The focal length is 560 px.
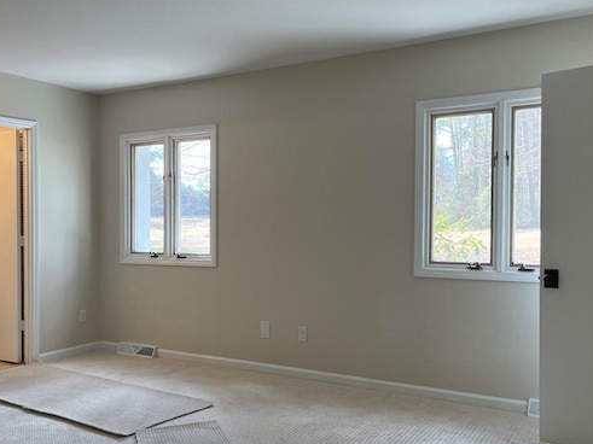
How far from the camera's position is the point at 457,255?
3.90m

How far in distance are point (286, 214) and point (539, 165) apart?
1.91 metres

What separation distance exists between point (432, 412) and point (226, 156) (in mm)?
2681

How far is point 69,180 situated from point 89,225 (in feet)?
1.63

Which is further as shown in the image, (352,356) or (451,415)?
(352,356)

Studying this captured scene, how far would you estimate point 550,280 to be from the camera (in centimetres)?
302

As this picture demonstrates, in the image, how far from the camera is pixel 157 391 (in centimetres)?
400

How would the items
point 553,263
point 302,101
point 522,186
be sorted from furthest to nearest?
point 302,101, point 522,186, point 553,263

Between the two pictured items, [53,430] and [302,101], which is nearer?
[53,430]

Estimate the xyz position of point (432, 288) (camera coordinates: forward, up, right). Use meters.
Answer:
(3.91, -0.48, 0.97)

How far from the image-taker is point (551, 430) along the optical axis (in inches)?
118

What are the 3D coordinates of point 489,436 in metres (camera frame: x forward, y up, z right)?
(3.17, -1.24, 1.12)

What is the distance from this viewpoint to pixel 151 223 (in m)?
5.42

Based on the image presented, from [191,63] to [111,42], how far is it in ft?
2.28

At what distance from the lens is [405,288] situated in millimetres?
4006

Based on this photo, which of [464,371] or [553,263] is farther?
[464,371]

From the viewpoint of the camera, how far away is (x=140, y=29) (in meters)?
3.70

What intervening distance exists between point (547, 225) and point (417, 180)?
1.09m

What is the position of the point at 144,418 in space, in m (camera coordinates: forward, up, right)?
(3.42, -1.22, -0.95)

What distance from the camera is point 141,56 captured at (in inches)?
169

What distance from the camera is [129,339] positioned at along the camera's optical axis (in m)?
5.42

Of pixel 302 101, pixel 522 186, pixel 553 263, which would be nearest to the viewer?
pixel 553 263

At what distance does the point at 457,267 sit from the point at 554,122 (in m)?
1.21
